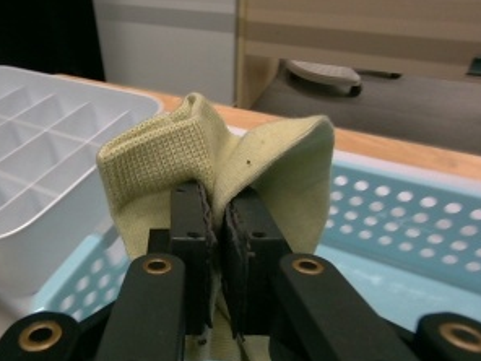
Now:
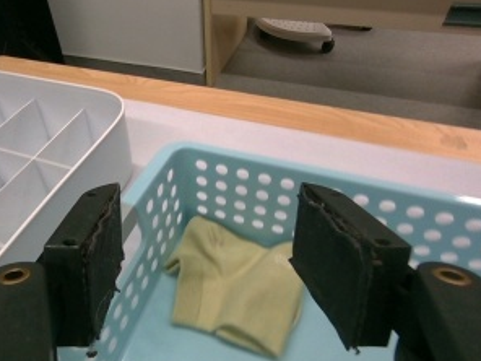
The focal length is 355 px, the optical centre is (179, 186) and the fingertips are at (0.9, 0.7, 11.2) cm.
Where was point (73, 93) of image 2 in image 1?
[122, 98]
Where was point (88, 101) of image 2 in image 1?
[133, 105]
